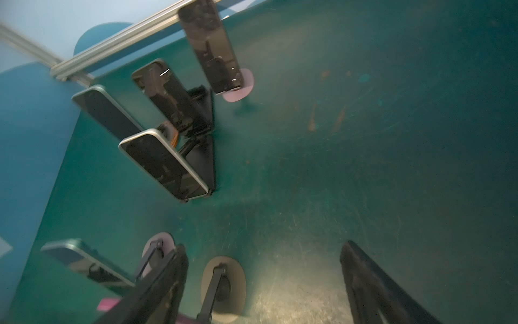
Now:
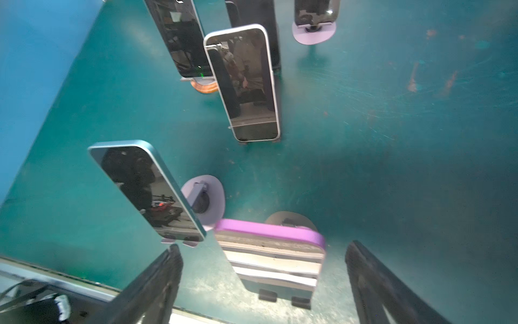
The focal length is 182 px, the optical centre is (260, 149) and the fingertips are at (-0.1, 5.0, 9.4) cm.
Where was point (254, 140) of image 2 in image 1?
[191, 197]
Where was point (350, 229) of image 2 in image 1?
[267, 265]
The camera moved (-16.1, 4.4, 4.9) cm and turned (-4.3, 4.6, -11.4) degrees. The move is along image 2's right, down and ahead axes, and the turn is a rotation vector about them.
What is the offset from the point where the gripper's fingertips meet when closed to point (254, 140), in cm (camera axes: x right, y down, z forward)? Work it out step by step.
Match in image 1: (191, 197)
Lens distortion: small
Corrected for the turn = (191, 197) rotated by (4.3, -4.6, 11.4) degrees = (168, 168)
Disparity in x = 168 − 254 = -86 px
Pixels from centre = 168 − 260 = -92 px
Depth = (focal length × move right − pixels from centre × move ahead) / disparity = (182 × (-16.1) − (-92) × 4.9) / (-86) = (-2930.2 − (-450.8)) / (-86) = -2479.4 / (-86) = 28.8 cm
Right of the camera = (x − centre x) × depth / focal length = (254 − 260) × 28.8 / 182 = -0.9 cm
Down from the camera = (y − centre y) × depth / focal length = (140 − 149) × 28.8 / 182 = -1.4 cm
From the fingertips = (right, down, depth) − fingertips = (-0.9, -1.4, 28.8) − (-0.1, 5.0, 9.4) = (-0.8, -6.4, 19.4) cm
Between the fingers? no
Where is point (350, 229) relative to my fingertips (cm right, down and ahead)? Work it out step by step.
Match in image 1: (267, 265)
Lens distortion: small
Corrected for the turn = (267, 265) rotated by (4.3, -4.6, 11.4) degrees = (232, 245)
Disparity in x = 232 − 350 = -118 px
Pixels from centre = 232 − 260 = -28 px
Depth = (focal length × move right − pixels from centre × move ahead) / disparity = (182 × (-16.1) − (-28) × 4.9) / (-118) = (-2930.2 − (-137.2)) / (-118) = -2793 / (-118) = 23.7 cm
Right of the camera ≈ 11.7 cm
Down from the camera ≈ 9.8 cm
From the fingertips = (right, down, depth) − fingertips = (11.7, 9.8, 23.7) − (-0.1, 5.0, 9.4) = (11.8, 4.8, 14.3) cm
Between the fingers? no
